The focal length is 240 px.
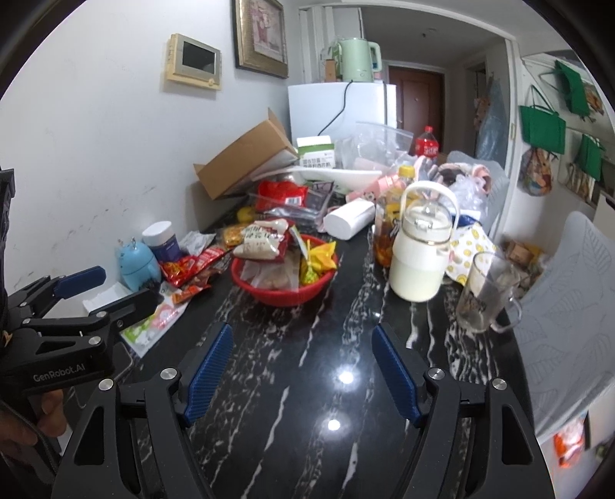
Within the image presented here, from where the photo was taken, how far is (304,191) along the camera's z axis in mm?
612

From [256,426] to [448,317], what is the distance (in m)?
0.335

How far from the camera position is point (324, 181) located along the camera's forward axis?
0.710m

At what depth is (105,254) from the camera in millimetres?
364

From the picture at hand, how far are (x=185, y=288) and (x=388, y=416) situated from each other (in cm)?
42.2

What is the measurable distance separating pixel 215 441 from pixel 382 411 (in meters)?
0.203

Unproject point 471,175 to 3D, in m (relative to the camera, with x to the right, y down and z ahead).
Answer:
(0.465, -0.238, 0.500)

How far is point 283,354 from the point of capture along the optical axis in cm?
31.5

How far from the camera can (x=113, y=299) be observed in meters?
0.358

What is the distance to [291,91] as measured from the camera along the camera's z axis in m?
0.917

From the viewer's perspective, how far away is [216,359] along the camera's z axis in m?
0.097

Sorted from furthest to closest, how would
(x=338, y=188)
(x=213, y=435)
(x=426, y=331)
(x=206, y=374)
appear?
1. (x=338, y=188)
2. (x=426, y=331)
3. (x=213, y=435)
4. (x=206, y=374)

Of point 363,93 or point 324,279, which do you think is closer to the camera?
point 324,279

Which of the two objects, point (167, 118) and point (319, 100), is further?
point (319, 100)

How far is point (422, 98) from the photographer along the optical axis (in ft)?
8.810

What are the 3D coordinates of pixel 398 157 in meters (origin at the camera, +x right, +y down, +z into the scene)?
(0.288, -0.313, 0.619)

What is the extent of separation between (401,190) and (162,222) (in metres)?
0.513

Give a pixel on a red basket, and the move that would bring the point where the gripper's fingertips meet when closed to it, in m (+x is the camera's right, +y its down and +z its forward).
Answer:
(284, 298), offset (-0.028, 0.016, 0.211)
